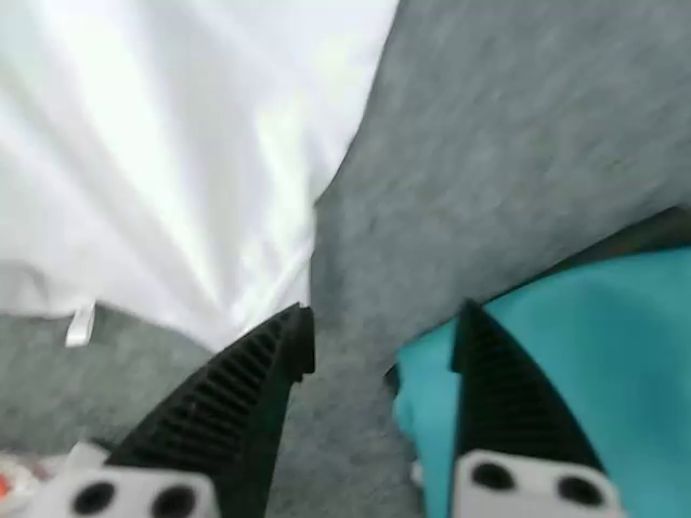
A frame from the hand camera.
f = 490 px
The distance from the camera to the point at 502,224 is 8.5 inches.
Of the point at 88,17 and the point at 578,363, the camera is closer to the point at 88,17.
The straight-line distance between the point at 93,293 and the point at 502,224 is 7.4 inches.
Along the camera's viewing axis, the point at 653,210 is 8.4 inches out.
